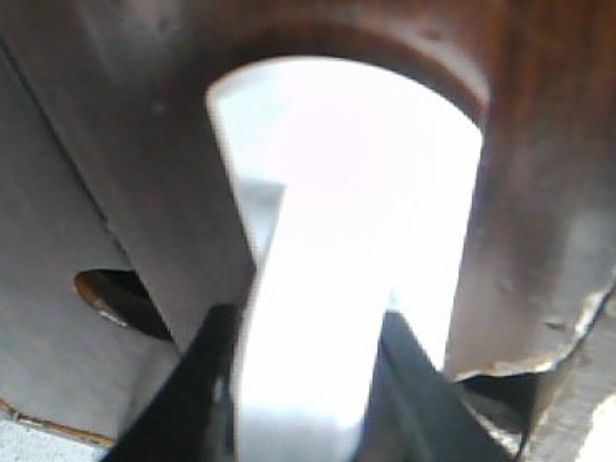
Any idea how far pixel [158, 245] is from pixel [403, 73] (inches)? 2.8
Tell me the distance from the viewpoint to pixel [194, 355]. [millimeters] 98
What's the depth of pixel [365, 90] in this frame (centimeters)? 8.7
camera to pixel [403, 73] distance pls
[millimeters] 88
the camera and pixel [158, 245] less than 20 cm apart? yes
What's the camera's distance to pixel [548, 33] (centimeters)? 7.9
